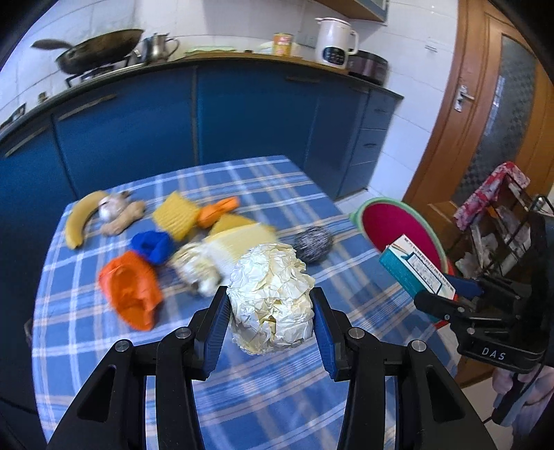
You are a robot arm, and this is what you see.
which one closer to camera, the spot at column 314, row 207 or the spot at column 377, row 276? The spot at column 377, row 276, it seems.
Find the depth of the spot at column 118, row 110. 34 centimetres.
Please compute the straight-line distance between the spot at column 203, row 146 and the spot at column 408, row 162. Somewhere around 127 centimetres.
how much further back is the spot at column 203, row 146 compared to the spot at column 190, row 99 12 centimetres behind.
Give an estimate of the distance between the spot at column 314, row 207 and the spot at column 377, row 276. Around 16 centimetres, point to point.
